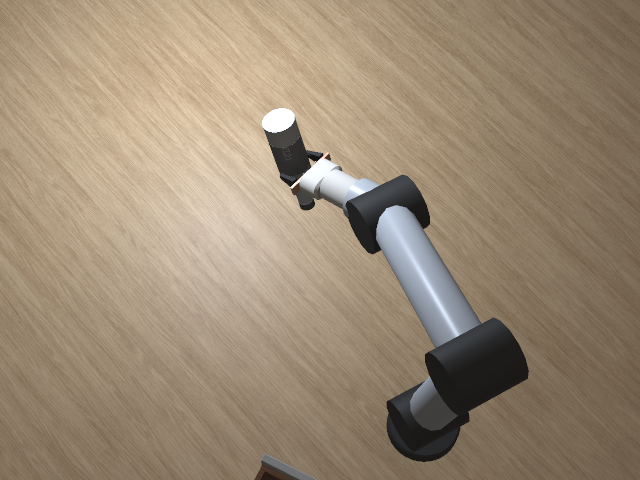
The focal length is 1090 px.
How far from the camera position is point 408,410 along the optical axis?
188.9 cm

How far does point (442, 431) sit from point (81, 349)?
0.706 m

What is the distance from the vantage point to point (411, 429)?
6.168 feet

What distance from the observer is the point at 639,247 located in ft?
7.200

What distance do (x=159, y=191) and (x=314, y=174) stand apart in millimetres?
419

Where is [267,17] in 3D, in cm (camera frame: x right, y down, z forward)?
(-11.7, -49.7, 243.3)

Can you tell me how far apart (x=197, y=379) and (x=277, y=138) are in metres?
0.488

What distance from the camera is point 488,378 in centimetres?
152.0

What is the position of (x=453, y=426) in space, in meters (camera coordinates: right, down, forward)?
(0.235, 0.328, 1.914)

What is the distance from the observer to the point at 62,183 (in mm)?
2241

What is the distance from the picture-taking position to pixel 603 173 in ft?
7.443

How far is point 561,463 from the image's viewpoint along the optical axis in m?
1.999

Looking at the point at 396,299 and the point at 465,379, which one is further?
the point at 396,299

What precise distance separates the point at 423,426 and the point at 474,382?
1.255 ft

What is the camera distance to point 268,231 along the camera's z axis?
2199mm

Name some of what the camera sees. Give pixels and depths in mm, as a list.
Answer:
- bottle (288, 149): 1953 mm

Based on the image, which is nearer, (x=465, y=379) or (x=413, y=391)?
(x=465, y=379)

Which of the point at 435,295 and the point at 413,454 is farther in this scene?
the point at 413,454
